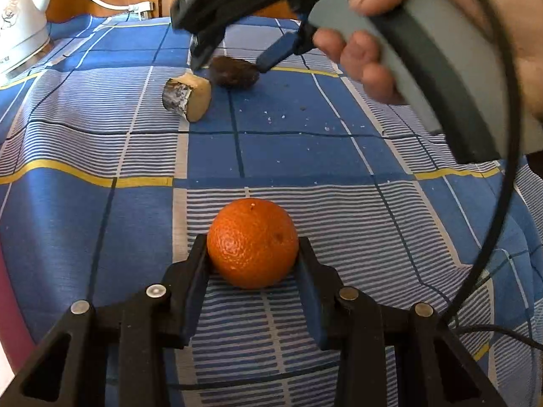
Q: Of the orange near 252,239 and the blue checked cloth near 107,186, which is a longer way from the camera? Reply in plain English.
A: Of the orange near 252,239 and the blue checked cloth near 107,186, the more remote from the camera is the blue checked cloth.
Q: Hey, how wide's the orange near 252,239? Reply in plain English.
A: Edge to edge, the orange near 252,239 spans 3.6 cm.
